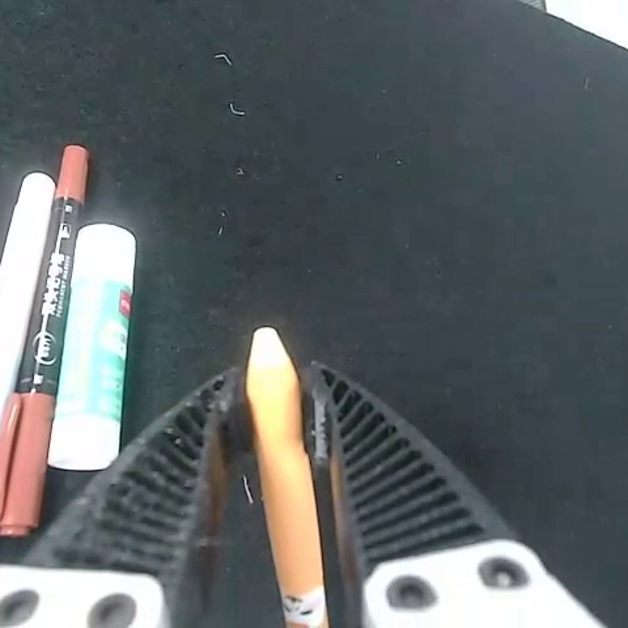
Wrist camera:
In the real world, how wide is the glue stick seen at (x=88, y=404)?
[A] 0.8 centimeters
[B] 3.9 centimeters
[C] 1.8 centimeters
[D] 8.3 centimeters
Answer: C
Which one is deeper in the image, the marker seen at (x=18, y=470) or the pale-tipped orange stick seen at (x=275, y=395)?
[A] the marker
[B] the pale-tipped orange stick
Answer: A
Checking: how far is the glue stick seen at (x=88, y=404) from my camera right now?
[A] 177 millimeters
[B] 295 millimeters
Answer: A
